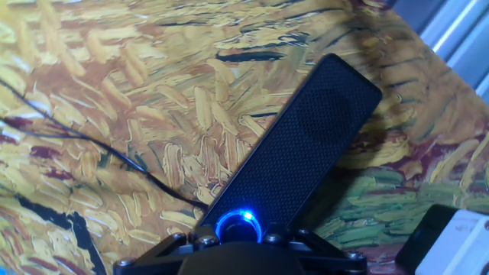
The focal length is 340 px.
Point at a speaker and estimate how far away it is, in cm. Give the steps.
Location: (309, 136)
Endpoints: (247, 219), (357, 72)
Apparent span = sqrt((357 - 247)^2 + (219 - 72)^2) = 184 px
True span: about 14.1 cm
Distance = focal length * true span / apparent span = 340 * 14.1 / 184 = 26.1 cm
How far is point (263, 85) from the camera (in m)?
0.319
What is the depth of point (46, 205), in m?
0.303
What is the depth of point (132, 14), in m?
0.316
